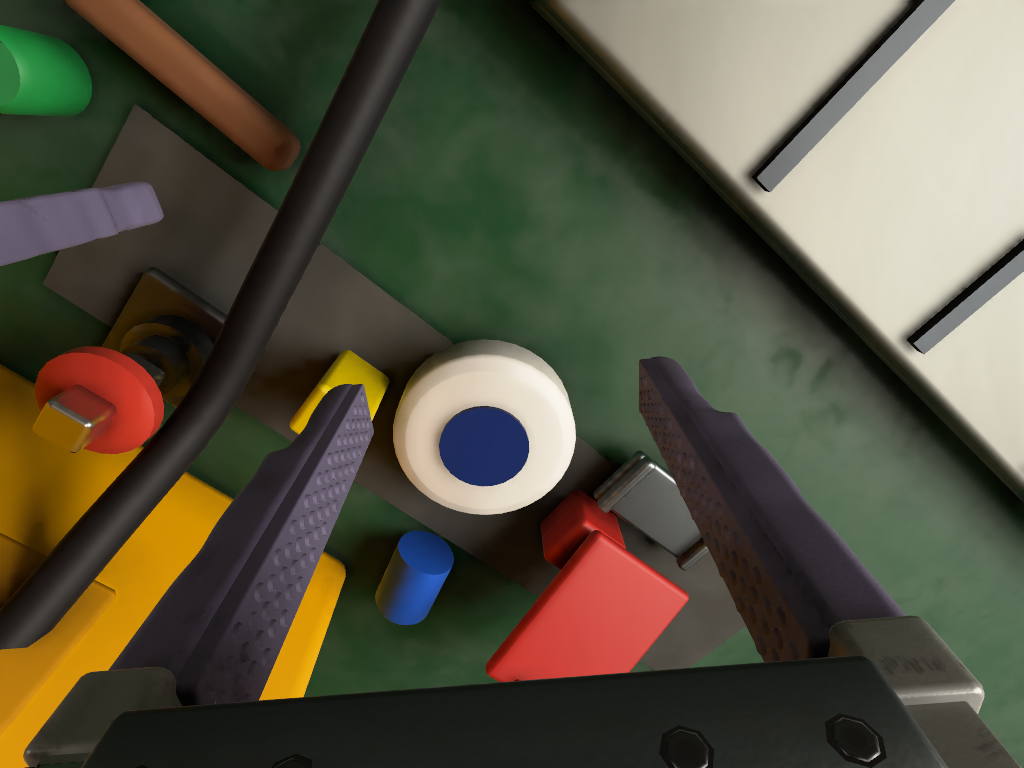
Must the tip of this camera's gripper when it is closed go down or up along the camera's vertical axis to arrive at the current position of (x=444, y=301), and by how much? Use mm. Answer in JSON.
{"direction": "up", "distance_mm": 52}

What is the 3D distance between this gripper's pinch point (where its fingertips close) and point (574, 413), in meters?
0.20

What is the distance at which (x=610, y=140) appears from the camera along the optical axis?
0.30 meters

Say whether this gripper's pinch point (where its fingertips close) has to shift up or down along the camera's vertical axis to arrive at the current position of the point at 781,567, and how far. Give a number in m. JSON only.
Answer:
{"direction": "down", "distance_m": 0.024}

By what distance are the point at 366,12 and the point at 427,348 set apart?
6.82 inches

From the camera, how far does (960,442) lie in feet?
1.24

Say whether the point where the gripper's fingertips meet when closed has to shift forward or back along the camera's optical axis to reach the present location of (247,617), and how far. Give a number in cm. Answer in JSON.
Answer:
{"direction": "back", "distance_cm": 7.9}

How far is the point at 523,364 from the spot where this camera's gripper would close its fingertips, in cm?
14.8

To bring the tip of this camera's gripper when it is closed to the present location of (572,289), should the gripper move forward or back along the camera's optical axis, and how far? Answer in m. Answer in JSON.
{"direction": "forward", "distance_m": 0.160}

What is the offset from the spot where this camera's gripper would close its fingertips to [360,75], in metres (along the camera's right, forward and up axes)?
(-0.062, 0.069, 0.135)

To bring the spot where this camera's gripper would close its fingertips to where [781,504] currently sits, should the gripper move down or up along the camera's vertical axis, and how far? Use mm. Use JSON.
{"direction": "down", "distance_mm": 17}

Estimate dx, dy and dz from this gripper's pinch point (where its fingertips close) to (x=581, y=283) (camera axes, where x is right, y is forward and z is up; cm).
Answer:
(4.3, 15.9, 6.3)

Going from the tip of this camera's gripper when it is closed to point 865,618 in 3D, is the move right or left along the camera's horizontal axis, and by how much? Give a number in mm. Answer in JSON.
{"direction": "right", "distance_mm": 49}

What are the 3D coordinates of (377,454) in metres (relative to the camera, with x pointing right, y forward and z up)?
(-0.088, 0.367, -0.046)

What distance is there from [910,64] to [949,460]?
10.42 inches

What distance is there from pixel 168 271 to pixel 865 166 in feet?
1.21

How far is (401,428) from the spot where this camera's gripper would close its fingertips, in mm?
172

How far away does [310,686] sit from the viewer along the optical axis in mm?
460

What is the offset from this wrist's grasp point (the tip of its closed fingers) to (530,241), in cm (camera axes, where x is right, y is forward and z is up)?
(1.3, 14.8, 8.4)

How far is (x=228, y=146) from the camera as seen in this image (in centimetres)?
29.4
